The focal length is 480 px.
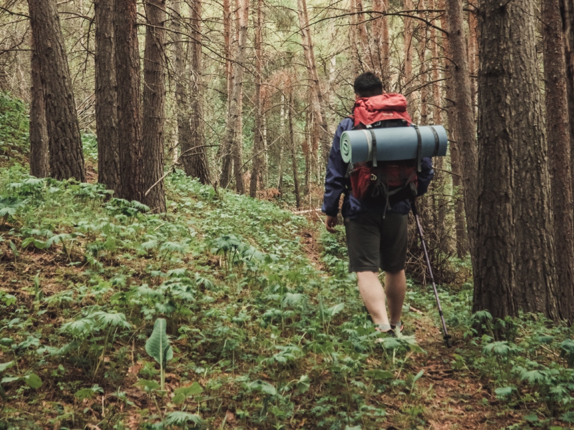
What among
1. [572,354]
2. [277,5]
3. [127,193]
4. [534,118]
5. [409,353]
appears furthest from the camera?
[277,5]

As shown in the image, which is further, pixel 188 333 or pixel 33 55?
pixel 33 55

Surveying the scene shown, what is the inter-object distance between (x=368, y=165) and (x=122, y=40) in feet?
17.0

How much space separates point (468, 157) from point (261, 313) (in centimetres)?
547

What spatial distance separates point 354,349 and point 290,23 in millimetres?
17414

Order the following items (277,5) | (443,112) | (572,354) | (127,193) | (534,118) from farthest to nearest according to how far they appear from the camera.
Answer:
(443,112) > (277,5) > (127,193) > (534,118) > (572,354)

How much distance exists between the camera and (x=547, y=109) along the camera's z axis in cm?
762

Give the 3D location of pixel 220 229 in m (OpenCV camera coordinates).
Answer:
(-1.15, 0.26, 8.23)

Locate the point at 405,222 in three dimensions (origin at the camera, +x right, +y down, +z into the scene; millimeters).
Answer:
(1064, 71, 4400)

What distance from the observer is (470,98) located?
8.41 meters

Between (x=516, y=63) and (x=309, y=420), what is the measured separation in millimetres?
4405

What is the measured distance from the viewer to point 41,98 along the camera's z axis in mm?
9196

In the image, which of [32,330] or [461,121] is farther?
[461,121]

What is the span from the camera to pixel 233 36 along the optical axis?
18.4 m

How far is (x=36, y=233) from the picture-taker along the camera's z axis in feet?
15.6

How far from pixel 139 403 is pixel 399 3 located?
16524 millimetres

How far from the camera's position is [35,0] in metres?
7.72

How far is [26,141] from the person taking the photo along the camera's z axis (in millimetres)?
11270

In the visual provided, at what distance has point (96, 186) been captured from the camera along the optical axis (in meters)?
7.23

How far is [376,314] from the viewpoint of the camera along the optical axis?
4214 mm

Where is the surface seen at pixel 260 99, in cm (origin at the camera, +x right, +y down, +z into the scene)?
(-106, -449, 1858)

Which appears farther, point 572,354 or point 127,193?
point 127,193

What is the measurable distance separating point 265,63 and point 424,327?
1579cm
